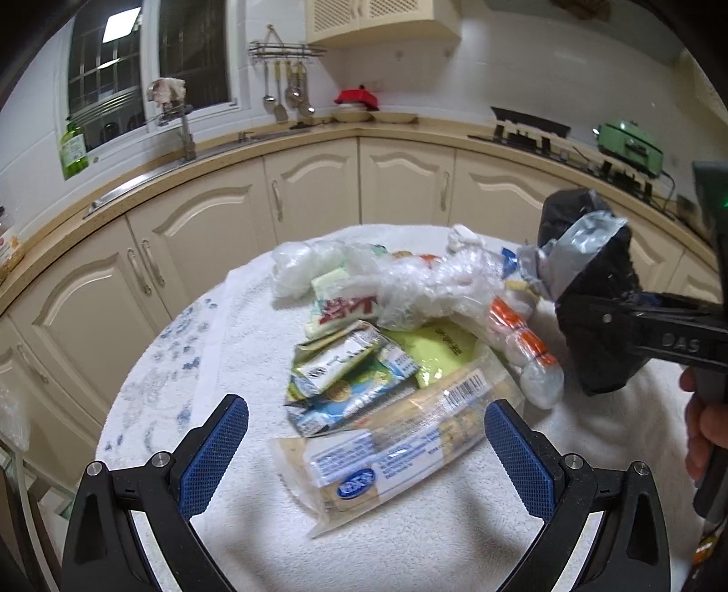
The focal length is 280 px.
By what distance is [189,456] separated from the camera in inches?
2.70

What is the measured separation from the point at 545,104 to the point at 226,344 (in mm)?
1565

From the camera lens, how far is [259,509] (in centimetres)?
14.0

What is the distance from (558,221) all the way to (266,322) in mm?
262

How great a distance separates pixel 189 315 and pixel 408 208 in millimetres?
1019

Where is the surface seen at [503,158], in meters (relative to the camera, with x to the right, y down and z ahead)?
(0.443, -0.519, 0.750)

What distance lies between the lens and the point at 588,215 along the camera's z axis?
0.392 ft

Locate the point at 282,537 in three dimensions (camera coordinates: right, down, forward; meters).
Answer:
(-0.050, 0.129, 0.127)

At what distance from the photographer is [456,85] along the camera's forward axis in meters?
1.090

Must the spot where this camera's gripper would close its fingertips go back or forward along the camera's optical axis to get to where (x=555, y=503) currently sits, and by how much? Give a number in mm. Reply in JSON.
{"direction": "back", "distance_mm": 75}

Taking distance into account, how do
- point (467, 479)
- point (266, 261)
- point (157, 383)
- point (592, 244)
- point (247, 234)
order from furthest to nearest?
point (247, 234) > point (266, 261) > point (157, 383) > point (467, 479) > point (592, 244)

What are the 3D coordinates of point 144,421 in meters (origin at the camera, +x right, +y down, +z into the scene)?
(-0.191, 0.088, 0.178)

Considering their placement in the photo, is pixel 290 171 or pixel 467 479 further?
pixel 290 171

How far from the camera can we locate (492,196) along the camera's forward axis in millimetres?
858

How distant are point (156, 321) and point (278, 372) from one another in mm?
843

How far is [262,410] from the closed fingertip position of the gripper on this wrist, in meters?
0.109

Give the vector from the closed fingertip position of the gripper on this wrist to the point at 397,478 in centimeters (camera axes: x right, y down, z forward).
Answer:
(1.6, 4.9, 0.2)

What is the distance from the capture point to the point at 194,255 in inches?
31.44

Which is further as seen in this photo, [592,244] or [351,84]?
[351,84]

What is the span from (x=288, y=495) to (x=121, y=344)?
0.943 metres

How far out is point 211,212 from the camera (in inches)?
30.75

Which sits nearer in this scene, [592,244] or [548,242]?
[592,244]

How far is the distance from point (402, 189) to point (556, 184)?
0.609 m

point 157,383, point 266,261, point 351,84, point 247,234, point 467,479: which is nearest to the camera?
point 467,479

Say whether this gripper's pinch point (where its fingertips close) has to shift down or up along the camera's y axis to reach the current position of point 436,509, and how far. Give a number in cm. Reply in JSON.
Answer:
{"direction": "down", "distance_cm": 8.0}

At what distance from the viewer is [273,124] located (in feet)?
4.145

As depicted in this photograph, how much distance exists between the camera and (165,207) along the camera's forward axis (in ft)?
2.136
